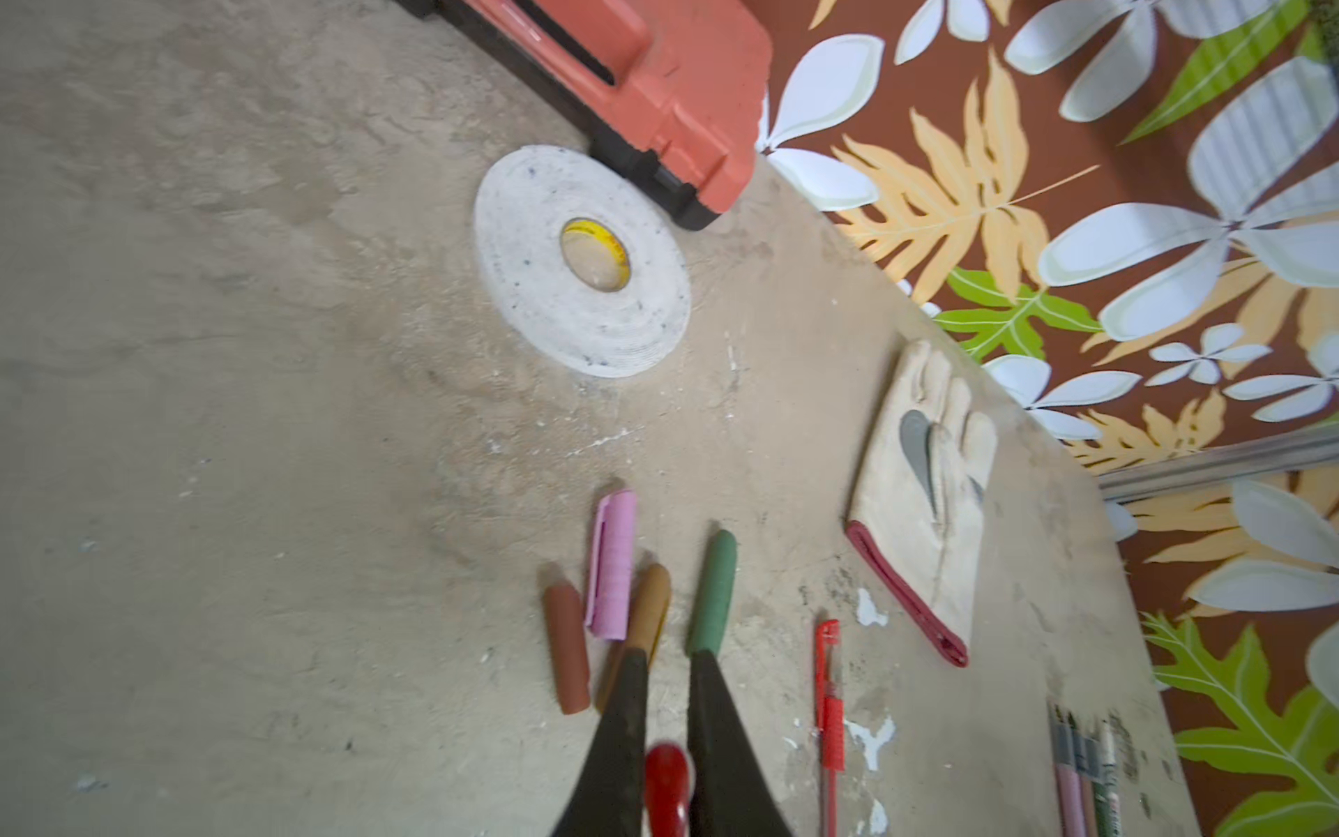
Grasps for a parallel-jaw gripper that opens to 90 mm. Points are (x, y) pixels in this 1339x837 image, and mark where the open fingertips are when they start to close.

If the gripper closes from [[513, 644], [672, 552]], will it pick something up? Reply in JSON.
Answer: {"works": true}

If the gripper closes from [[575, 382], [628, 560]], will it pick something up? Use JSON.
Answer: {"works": false, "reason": "finger_hits_object"}

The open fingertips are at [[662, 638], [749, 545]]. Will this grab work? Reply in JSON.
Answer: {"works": false, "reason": "slips"}

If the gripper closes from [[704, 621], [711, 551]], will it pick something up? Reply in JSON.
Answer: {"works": false, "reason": "too_narrow"}

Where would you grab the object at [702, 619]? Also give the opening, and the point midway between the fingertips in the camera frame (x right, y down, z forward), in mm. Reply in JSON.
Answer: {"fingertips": [[682, 571], [738, 603]], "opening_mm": 36, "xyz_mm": [21, 78, 225]}

